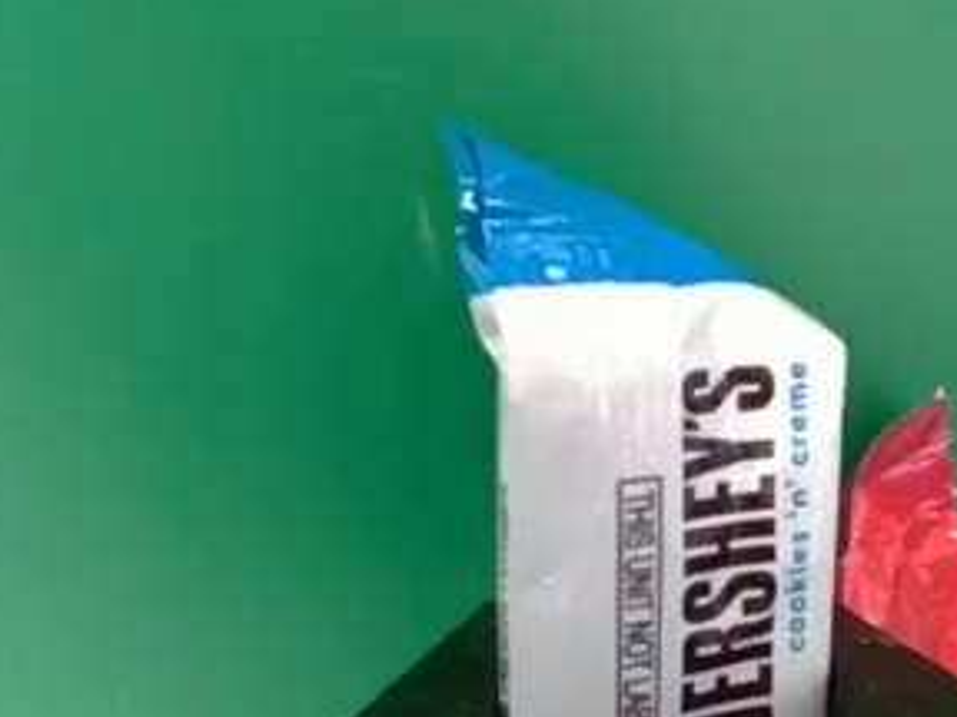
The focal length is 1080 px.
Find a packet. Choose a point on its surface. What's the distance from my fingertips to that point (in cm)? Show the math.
Where the fingertips would meet: at (660, 654), depth ≈ 10.9 cm
Packet: at (669, 370), depth ≈ 7.6 cm
Ahead = object depth − fingertip depth = 7.6 − 10.9 = -3.3 cm
Right of the fingertips ≈ -0.3 cm
Down from the fingertips ≈ -2.6 cm
Straight-line distance = √(ahead² + right² + down²) = √((-3.3)² + (-0.3)² + (-2.6)²) = 4.2 cm
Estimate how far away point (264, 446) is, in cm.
12.2
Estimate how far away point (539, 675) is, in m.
0.08
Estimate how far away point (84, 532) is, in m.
0.12
